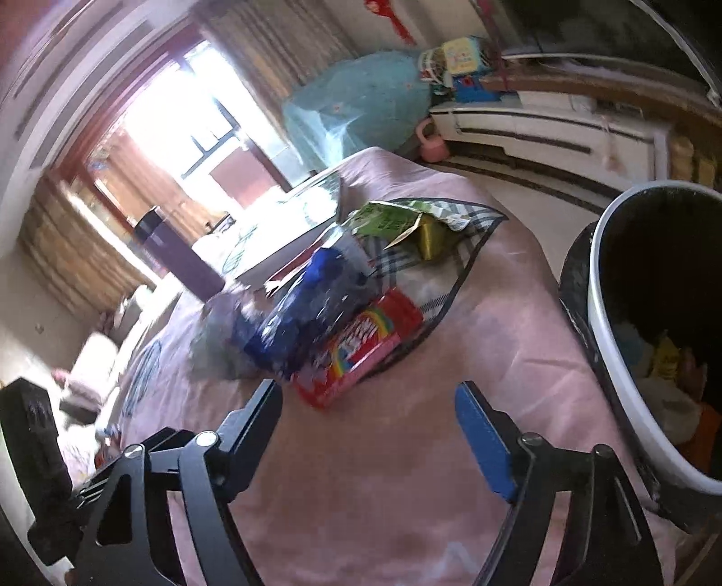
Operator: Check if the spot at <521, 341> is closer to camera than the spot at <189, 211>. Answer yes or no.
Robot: yes
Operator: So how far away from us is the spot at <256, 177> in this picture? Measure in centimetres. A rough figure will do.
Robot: 307
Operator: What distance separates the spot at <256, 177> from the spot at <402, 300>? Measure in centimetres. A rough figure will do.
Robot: 366
